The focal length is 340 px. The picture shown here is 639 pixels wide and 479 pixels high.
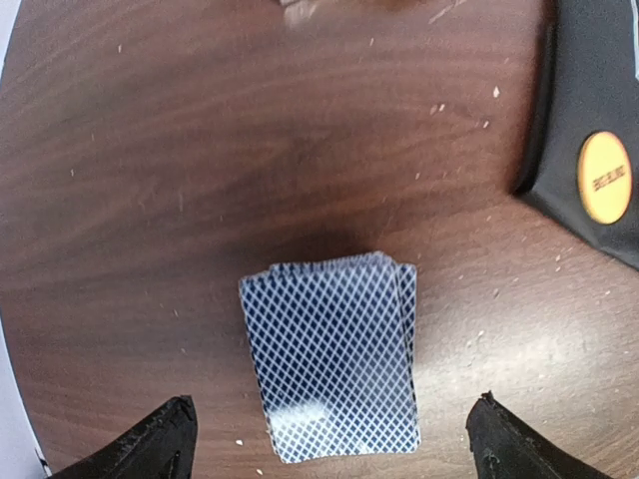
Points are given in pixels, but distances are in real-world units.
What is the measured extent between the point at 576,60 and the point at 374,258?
0.541ft

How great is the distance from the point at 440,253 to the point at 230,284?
0.10 meters

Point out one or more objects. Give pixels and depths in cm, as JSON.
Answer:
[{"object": "squared deck", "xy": [328, 354], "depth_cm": 12.4}, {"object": "wood-grain tabletop", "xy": [250, 130], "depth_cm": 15.8}]

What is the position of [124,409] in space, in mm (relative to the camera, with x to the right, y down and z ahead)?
(-127, 99, 165)

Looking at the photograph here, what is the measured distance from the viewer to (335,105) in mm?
156

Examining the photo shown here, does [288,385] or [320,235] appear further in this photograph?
[320,235]

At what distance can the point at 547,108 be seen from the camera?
13.6 cm

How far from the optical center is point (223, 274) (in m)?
0.16

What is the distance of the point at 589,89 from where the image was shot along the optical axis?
134 mm

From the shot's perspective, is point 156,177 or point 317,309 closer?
point 317,309

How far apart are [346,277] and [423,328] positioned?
56 millimetres

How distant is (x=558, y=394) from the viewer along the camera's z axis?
0.15m

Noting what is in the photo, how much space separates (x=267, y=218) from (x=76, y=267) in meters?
0.13

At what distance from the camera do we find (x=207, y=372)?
161 millimetres

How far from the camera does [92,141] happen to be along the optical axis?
16.4 cm

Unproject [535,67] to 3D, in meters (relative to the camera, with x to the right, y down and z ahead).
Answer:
(0.119, -0.105, 0.149)

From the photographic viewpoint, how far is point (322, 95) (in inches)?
6.14
